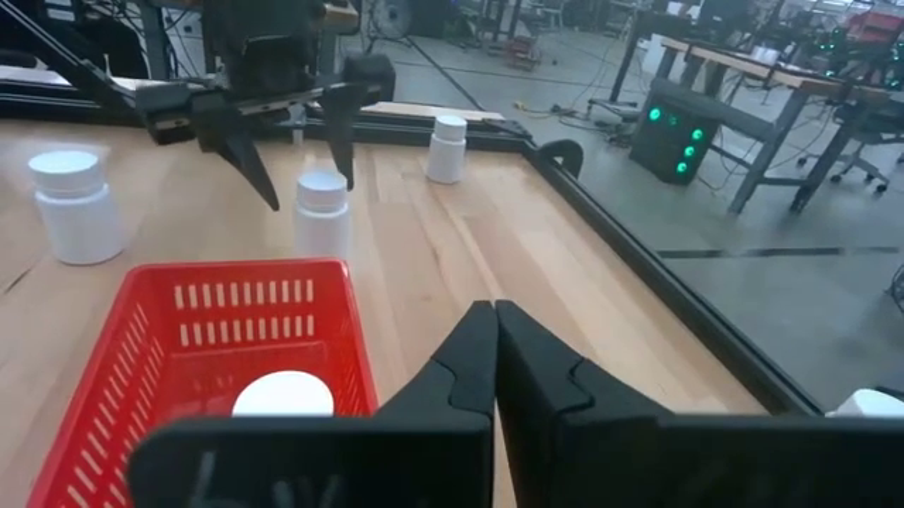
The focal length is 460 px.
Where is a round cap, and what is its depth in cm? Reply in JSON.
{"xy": [321, 182], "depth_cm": 33.6}
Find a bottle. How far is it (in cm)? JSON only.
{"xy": [79, 213], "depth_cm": 29.7}
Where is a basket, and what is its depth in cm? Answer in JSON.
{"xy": [218, 323], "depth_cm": 26.7}
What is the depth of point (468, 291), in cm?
36.5
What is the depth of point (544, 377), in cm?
6.9
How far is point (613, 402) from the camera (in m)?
0.061
